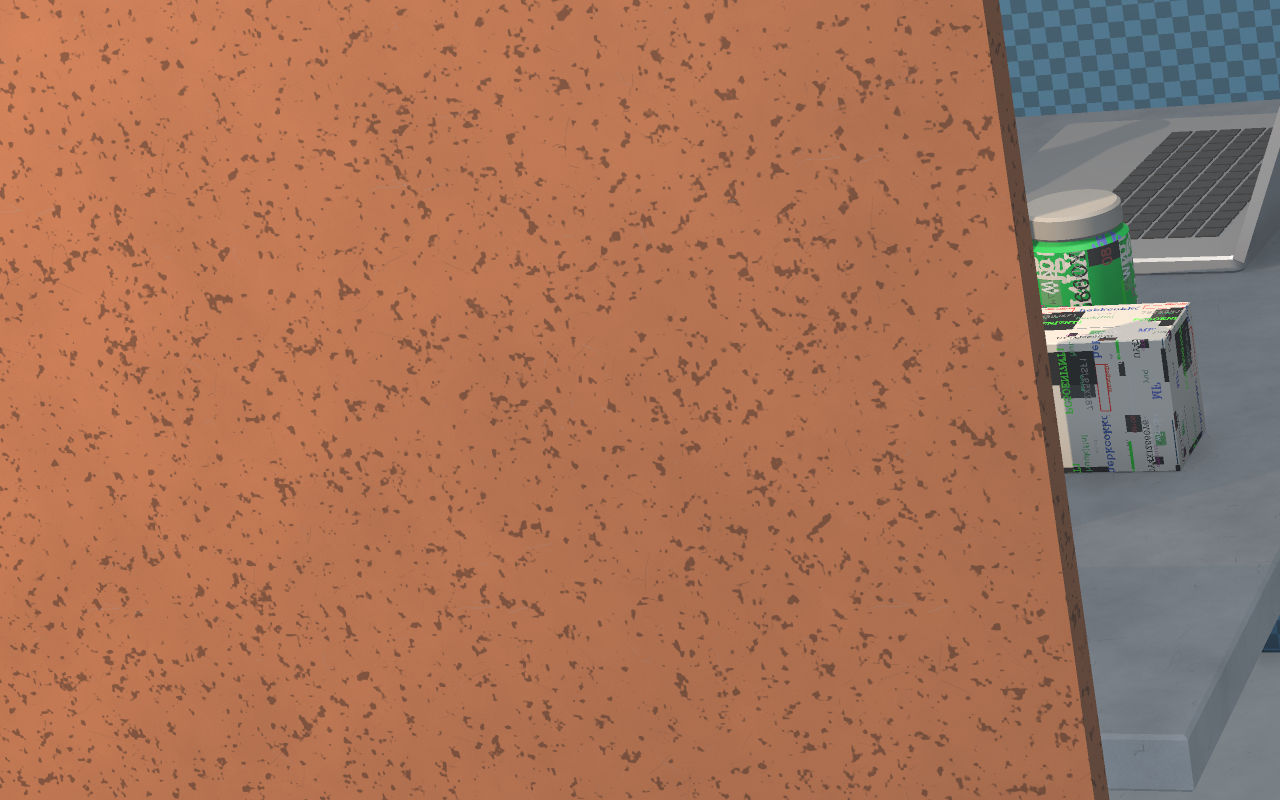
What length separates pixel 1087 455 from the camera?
182.4 cm

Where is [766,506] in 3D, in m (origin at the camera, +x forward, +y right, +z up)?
(1.317, 0.052, -0.044)

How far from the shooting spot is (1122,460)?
1.817 meters

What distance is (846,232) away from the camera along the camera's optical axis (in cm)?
125.9

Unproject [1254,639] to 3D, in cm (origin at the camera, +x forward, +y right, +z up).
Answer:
(161.4, 31.0, -12.1)

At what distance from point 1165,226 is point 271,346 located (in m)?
0.987

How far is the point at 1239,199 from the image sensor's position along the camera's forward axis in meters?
2.243

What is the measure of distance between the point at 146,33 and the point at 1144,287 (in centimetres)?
96.0

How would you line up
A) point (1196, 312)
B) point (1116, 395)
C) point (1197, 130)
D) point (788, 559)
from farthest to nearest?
point (1197, 130) → point (1196, 312) → point (1116, 395) → point (788, 559)

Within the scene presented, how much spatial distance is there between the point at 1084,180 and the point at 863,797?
1088 mm

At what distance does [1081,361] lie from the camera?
180.5 centimetres

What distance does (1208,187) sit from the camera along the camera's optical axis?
7.499 ft

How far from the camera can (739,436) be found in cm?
131.0

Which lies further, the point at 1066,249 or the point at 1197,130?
the point at 1197,130

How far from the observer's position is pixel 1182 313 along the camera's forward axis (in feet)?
5.970

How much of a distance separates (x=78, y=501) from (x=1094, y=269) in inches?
26.44

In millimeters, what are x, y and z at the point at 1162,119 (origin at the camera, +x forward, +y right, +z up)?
(2486, 406, 218)

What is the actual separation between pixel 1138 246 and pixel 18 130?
100.0 cm

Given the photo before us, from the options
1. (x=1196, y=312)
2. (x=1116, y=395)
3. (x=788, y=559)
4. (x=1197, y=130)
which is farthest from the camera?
(x=1197, y=130)

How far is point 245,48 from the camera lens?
1.332 m

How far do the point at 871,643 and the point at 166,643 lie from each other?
34.1 centimetres
